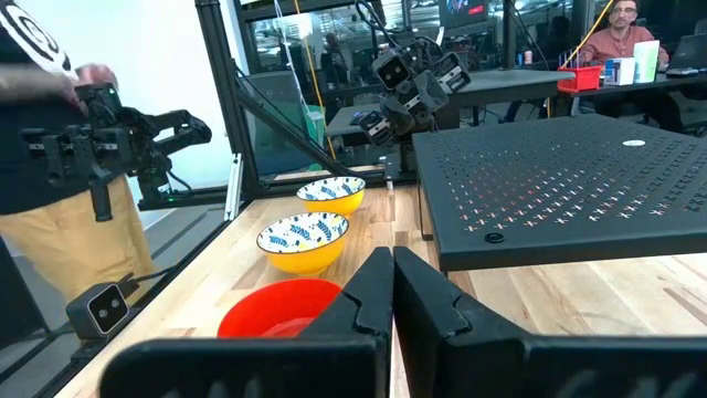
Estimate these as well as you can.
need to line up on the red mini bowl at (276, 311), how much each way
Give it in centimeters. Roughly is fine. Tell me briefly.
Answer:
10 cm to the left and 18 cm down.
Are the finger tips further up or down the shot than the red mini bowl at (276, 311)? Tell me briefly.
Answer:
In the shot, the finger tips appear further up.
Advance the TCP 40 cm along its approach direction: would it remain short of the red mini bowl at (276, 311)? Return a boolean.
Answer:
false
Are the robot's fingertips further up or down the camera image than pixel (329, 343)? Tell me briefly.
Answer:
The robot's fingertips are further up in the camera image.
